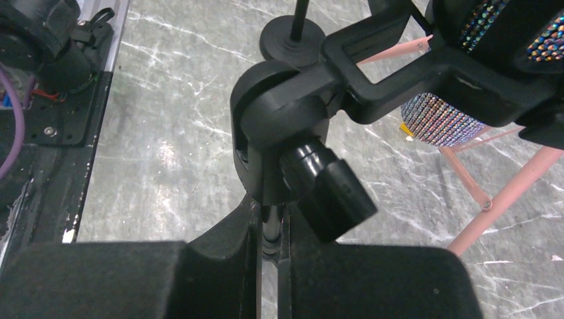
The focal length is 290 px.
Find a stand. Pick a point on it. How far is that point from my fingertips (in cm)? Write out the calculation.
Where the fingertips would meet: pixel (276, 194), depth ≈ 14.9 cm
Stand: pixel (292, 36), depth ≈ 44.5 cm
Forward = object depth - fingertip depth = 44.5 - 14.9 = 29.6 cm
Right of the fingertips ≈ 1.5 cm
Down from the fingertips ≈ -20.6 cm
Distance = sqrt(forward^2 + right^2 + down^2) = sqrt(29.6^2 + 1.5^2 + (-20.6)^2) = 36.1 cm
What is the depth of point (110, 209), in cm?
34.2
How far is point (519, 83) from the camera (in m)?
0.10
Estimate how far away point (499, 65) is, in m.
0.10
